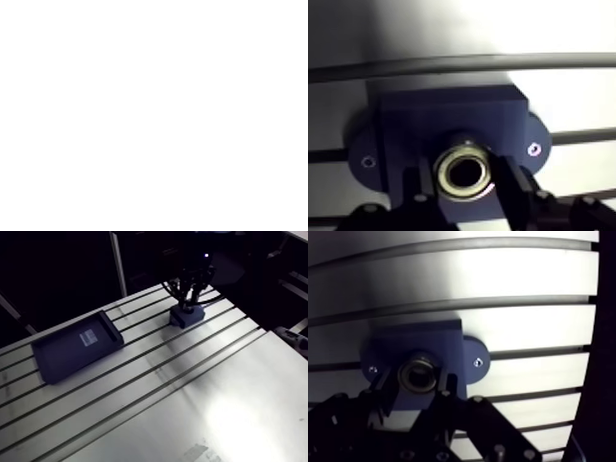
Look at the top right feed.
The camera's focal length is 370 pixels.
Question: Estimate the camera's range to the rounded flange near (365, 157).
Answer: 19.8 cm

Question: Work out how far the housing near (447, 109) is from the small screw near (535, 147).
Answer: 6.5 cm

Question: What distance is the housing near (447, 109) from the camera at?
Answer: 18.2 cm

